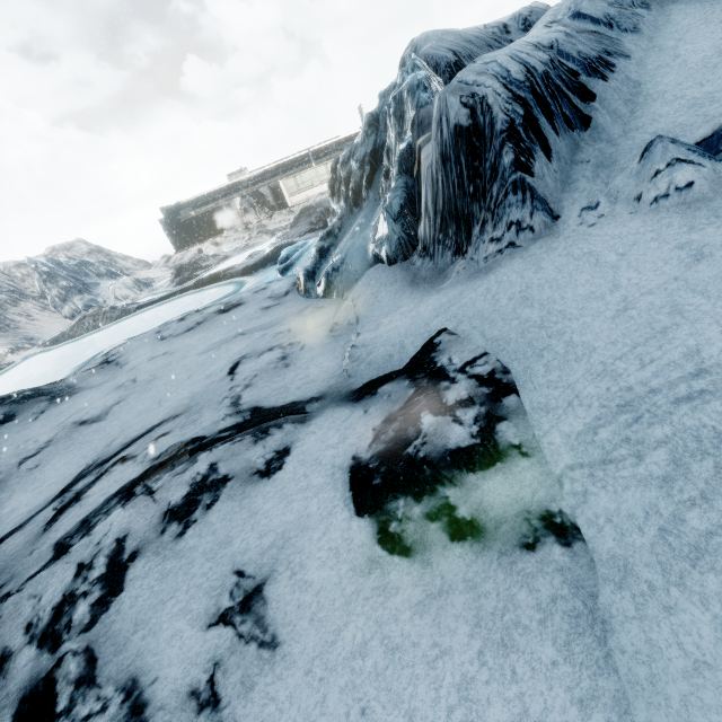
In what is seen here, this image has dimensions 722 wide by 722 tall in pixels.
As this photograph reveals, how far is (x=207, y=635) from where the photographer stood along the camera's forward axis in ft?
8.63

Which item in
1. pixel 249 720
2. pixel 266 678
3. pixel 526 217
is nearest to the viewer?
pixel 249 720

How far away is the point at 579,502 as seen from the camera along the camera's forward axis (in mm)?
2459

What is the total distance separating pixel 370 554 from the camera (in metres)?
2.78

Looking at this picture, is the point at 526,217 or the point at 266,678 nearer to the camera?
the point at 266,678

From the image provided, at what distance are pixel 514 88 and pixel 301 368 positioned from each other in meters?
5.24

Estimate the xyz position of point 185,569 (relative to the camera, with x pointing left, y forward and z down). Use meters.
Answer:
(1.53, 3.15, 1.82)

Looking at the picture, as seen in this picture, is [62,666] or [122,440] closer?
[62,666]

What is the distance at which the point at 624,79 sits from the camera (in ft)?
17.4

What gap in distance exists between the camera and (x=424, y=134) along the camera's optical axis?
20.1 feet

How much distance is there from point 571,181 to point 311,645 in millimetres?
5811

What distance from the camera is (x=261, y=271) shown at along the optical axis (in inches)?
690

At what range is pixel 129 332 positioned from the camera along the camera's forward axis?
18.0 m

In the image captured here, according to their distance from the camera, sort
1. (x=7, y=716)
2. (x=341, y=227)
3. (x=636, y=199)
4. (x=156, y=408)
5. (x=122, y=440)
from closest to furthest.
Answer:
(x=7, y=716) → (x=636, y=199) → (x=122, y=440) → (x=156, y=408) → (x=341, y=227)

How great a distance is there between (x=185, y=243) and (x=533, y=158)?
4351 centimetres

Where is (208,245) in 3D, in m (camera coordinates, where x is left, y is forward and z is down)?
(15.43, 36.44, -11.67)

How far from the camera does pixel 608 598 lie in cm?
203

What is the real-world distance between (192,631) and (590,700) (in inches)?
101

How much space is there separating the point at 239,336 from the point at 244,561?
7.26 m

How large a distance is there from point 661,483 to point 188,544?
376 centimetres

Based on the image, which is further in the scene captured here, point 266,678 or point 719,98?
point 719,98

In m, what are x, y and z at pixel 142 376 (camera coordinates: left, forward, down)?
(5.63, 9.30, 0.39)

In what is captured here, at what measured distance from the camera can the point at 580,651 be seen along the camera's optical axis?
192 cm
